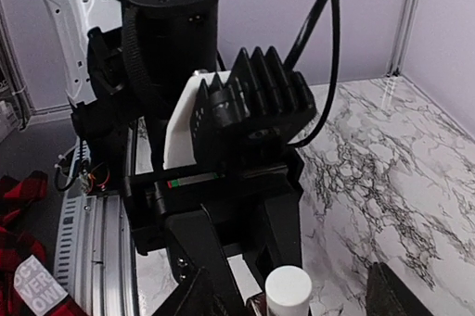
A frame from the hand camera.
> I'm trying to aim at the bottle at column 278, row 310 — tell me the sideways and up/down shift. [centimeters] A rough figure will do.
Left: 0 cm / down: 1 cm.
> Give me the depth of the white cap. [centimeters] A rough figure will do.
Approx. 9 cm.
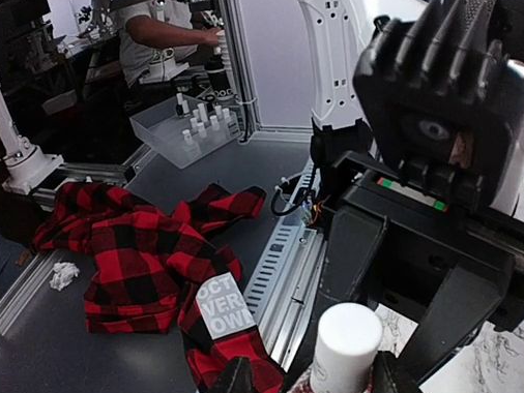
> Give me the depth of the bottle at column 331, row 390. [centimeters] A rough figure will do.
Approx. 8 cm.
